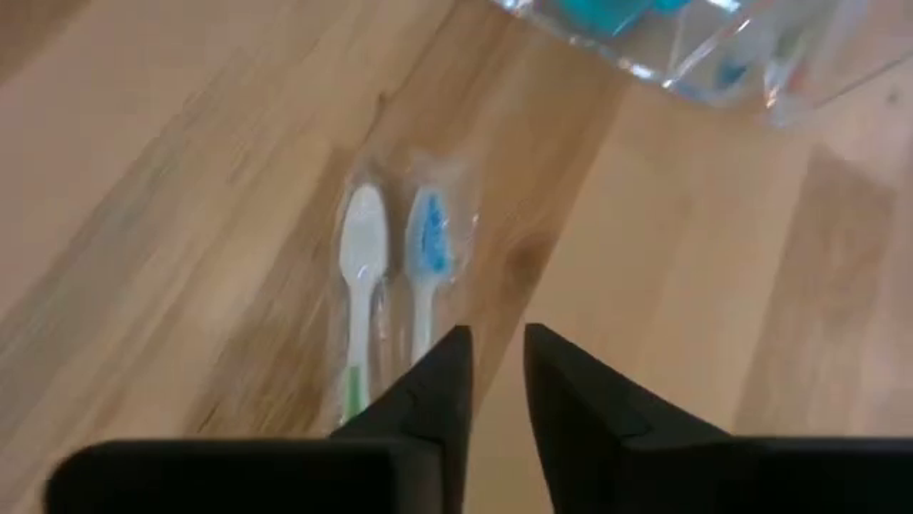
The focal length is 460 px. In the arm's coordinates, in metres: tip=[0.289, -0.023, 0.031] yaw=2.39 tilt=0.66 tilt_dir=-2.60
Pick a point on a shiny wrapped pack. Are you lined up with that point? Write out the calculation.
Shiny wrapped pack: at (393, 309)
Going straight down, the gripper lands at: (463, 356)
Gap right in the image ≈ -0.024 m
Gap up in the image ≈ 0.015 m
Image right, in the arm's axes = (cos(yaw), sin(yaw)) = (cos(2.39), sin(2.39)) = (-0.731, 0.683)
Image up, in the arm's axes = (-sin(yaw), cos(yaw)) = (-0.683, -0.731)
Move = gap right · image right + gap up · image up = -0.024 · (-0.731, 0.683) + 0.015 · (-0.683, -0.731) = (0.007, -0.027) m
Target = tip + move = (0.289, -0.023) + (0.007, -0.027) = (0.296, -0.050) m
Distance to move = √(0.007² + (-0.027)²) = 0.028 m
Lined up (within 0.02 m)? 0.028 ≥ 0.02, so no
